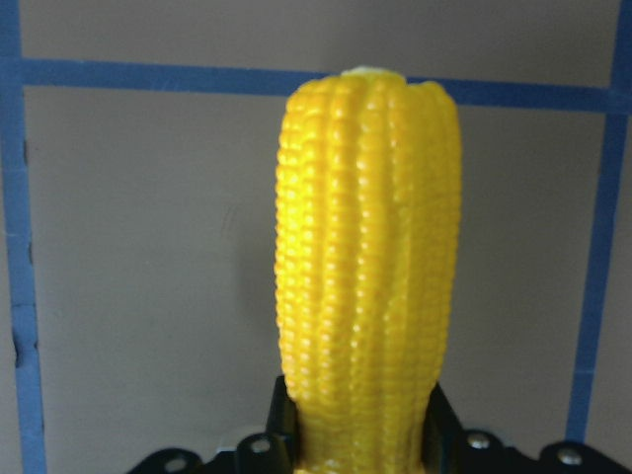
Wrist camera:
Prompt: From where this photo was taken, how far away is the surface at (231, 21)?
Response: 0.172 meters

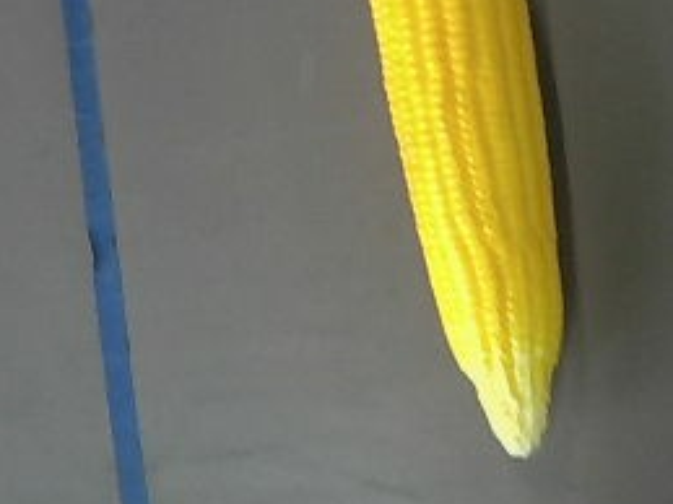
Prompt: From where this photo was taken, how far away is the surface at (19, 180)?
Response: 0.463 meters

